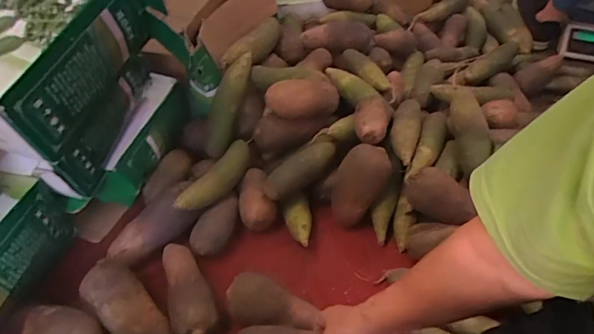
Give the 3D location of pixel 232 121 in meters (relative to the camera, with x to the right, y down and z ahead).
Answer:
(-0.132, -0.093, 0.851)

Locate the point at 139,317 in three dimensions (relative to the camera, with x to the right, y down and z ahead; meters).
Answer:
(-0.236, 0.226, 0.625)

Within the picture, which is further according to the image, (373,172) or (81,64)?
(373,172)

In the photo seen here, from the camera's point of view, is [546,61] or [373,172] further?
[546,61]

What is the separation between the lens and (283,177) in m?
0.771

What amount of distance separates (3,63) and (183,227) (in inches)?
15.11

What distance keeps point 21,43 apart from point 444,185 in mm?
643

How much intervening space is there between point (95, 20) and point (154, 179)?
0.340 m

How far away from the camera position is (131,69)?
0.768m

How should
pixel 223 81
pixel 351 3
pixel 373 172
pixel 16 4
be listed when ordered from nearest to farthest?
pixel 16 4, pixel 373 172, pixel 223 81, pixel 351 3

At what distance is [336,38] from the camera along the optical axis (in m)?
1.061

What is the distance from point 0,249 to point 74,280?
0.558 ft

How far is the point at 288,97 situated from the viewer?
820mm

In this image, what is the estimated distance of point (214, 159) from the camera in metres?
0.852

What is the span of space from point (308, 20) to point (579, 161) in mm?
1108

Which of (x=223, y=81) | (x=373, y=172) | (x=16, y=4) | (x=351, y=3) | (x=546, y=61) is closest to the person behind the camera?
(x=16, y=4)

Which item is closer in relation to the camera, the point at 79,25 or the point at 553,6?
the point at 79,25

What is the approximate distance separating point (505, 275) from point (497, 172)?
9.4 cm

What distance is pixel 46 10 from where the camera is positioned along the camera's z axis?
0.539m

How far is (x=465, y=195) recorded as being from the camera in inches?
27.52

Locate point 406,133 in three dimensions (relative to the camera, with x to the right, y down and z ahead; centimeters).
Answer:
(20.9, -6.3, 78.9)

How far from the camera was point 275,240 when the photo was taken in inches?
30.45

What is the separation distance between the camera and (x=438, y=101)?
949 millimetres
